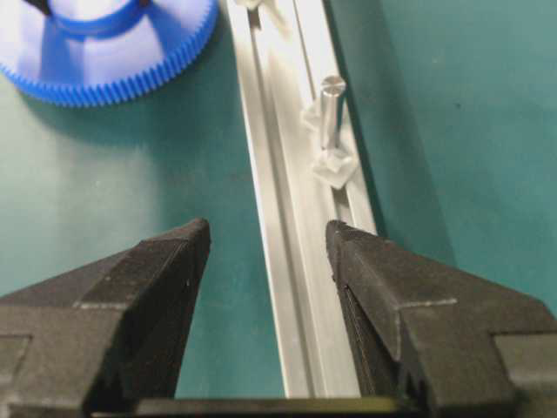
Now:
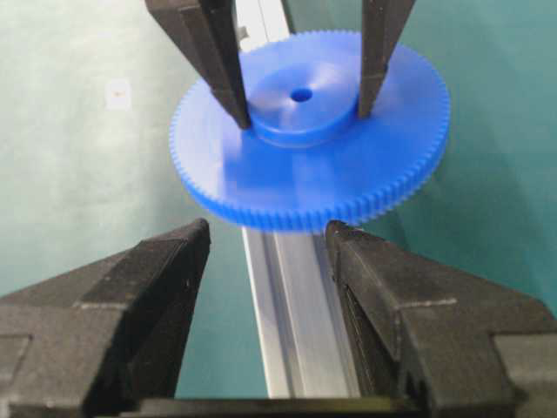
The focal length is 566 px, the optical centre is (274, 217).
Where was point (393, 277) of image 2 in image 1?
on the gripper
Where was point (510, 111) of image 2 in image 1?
out of view
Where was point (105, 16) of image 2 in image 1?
out of view
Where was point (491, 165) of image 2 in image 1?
[541, 122]
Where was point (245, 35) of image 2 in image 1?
out of view
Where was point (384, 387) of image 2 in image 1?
on the gripper
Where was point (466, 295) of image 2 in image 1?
on the gripper
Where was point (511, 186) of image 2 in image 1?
out of view
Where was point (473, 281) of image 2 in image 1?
on the gripper
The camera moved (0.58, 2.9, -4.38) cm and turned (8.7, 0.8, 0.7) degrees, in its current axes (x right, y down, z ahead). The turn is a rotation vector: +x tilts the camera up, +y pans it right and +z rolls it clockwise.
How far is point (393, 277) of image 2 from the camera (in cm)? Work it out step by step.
In image 1: it moves with the camera, so can't triangulate
Estimated depth ≈ 10.4 cm
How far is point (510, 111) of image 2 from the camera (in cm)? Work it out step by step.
In image 1: out of view, so can't triangulate
Estimated depth ≈ 41.8 cm
